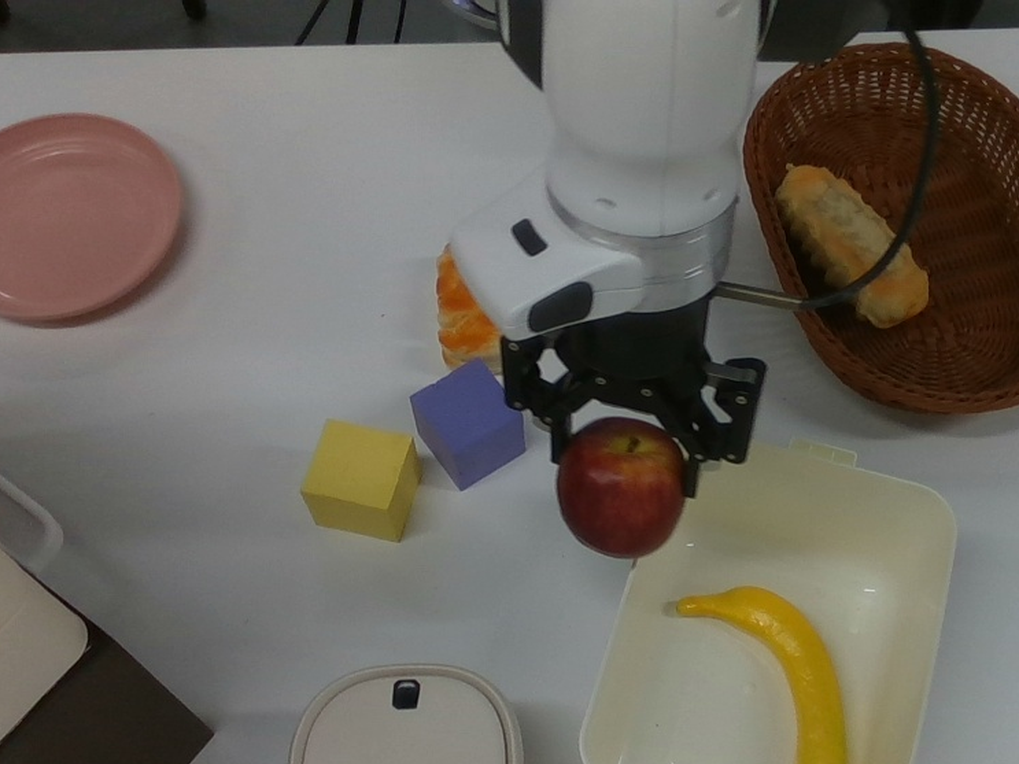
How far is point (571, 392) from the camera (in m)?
0.66
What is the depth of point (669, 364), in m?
0.60
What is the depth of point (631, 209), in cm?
51.3
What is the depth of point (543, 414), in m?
0.69
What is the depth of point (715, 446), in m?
0.68
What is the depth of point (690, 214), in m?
0.52
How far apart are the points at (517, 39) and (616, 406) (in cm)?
20.9
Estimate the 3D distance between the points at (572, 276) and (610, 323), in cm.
5.4
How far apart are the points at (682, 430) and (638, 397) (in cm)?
3.3
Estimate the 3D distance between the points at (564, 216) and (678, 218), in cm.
5.3
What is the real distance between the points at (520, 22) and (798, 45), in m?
0.13
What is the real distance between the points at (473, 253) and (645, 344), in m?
0.10
